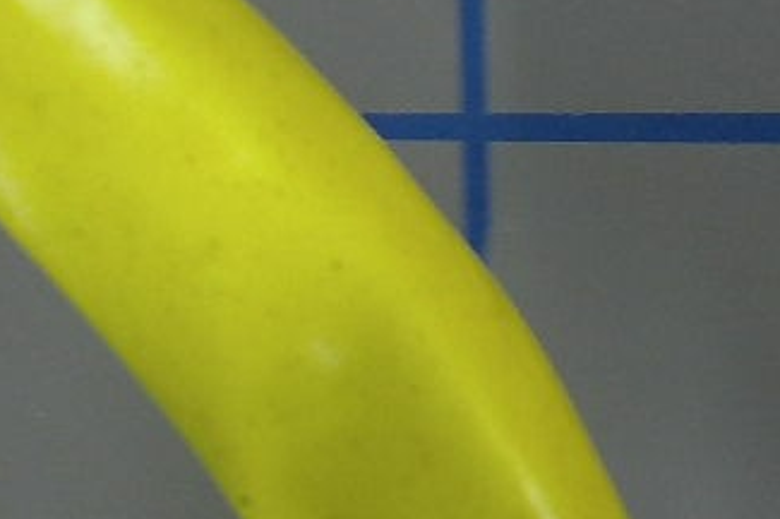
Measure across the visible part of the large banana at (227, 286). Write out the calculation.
True size ≈ 4.0 cm
Edges: (126, 360), (399, 164)
Apparent size = sqrt((399 - 126)^2 + (360 - 164)^2) = 336 px
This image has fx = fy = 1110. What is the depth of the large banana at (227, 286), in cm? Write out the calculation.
Distance from the camera = focal length * true size / apparent size = 1110 * 4.0 / 336 = 13.2 cm
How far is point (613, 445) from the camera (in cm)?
39.2
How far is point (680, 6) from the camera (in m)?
0.375
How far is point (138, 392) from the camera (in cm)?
46.5
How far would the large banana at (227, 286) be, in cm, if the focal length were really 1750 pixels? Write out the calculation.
Distance from the camera = focal length * true size / apparent size = 1750 * 4.0 / 336 = 20.8 cm
